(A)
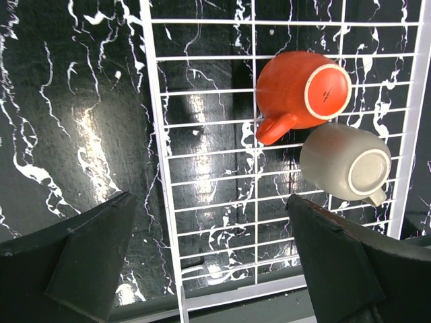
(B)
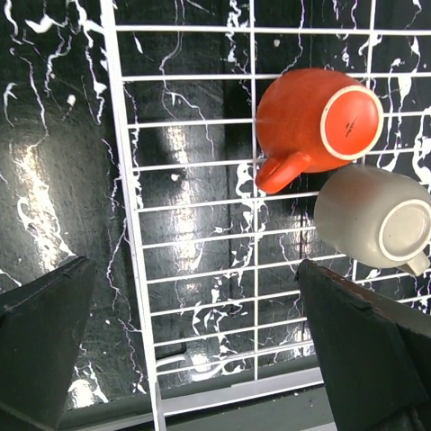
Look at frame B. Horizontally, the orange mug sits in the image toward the right.
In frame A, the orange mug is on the right.
